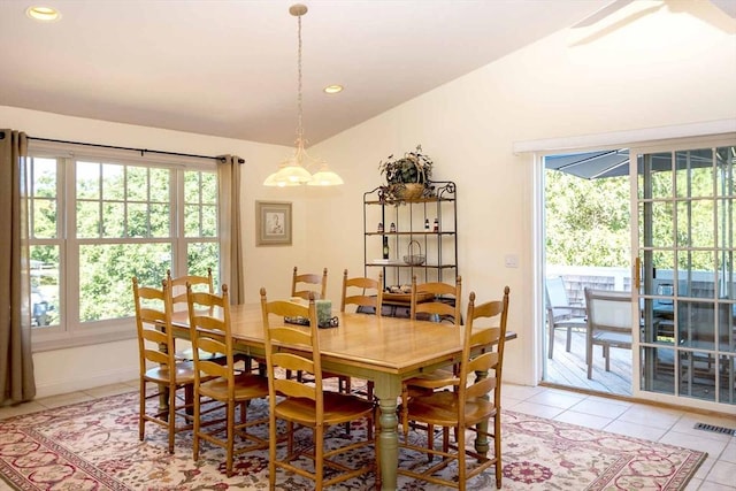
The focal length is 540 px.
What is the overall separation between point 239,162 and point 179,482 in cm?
352

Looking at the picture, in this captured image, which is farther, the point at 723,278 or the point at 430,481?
the point at 723,278

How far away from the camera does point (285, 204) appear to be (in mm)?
6262

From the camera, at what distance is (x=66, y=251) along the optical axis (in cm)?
459

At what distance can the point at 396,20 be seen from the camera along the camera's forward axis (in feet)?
12.3

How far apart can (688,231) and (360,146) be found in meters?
3.25

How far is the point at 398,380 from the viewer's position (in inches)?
93.7

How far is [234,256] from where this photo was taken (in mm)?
5527

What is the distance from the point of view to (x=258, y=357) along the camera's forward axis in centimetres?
304

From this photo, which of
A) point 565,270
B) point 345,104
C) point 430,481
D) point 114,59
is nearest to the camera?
point 430,481

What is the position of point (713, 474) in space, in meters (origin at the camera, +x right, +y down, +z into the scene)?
(1.87, 1.24, 2.93)

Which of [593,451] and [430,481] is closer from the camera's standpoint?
[430,481]

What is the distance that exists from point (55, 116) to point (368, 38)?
105 inches

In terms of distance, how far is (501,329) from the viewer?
2680mm

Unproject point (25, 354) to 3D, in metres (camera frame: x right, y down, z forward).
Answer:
(-2.66, 0.85, 4.21)

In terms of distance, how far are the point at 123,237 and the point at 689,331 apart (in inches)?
188

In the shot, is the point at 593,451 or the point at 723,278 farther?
the point at 723,278

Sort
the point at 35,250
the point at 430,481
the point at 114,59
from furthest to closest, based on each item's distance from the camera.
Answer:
the point at 35,250 → the point at 114,59 → the point at 430,481

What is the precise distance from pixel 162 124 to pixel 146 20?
1.82 metres

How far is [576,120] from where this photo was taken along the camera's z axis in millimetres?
4395

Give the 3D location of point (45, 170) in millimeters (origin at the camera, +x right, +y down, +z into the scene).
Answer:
(-2675, -620, 4484)

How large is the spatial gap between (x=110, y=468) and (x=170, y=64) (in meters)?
2.73

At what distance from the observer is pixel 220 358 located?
3.88 meters
